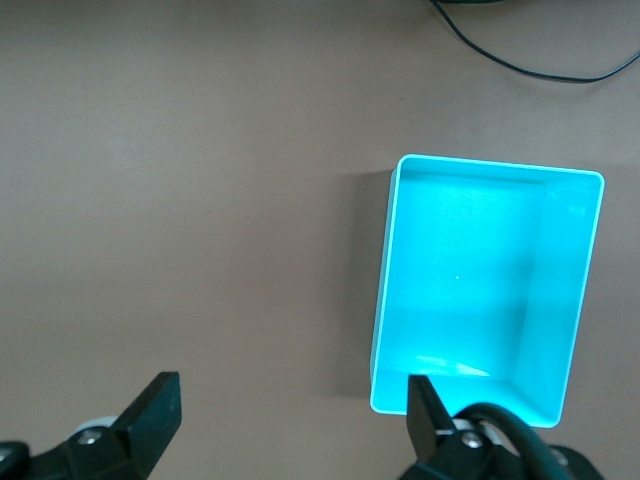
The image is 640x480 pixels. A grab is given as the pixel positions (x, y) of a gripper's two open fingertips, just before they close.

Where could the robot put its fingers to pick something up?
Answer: [[357, 357], [392, 348]]

